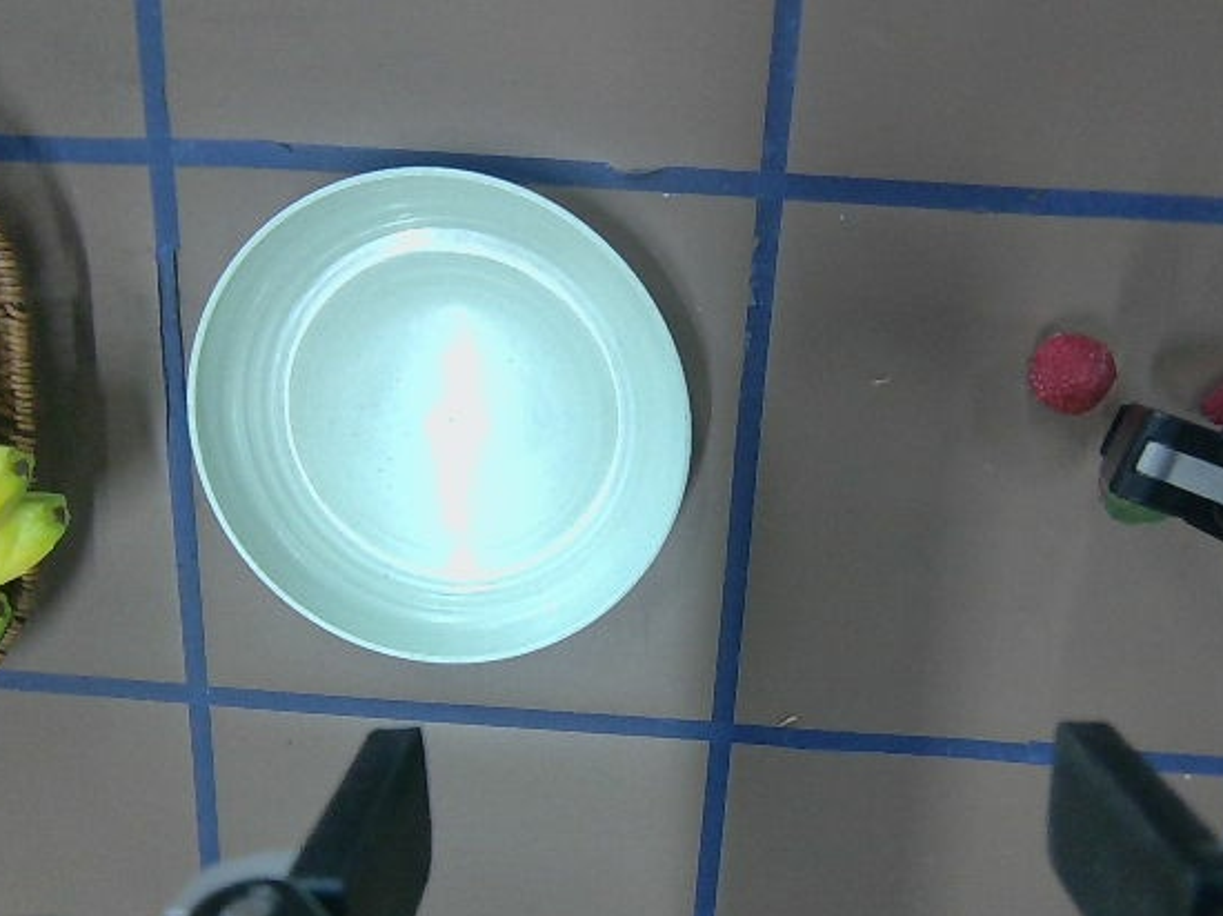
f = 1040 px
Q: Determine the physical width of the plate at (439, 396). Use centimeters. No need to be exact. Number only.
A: 19
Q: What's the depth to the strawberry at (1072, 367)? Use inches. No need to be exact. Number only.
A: 15
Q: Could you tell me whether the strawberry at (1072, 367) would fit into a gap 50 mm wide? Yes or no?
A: Yes.
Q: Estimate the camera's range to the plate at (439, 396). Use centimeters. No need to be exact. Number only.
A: 42
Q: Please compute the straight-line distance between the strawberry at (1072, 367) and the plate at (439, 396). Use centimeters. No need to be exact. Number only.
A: 24
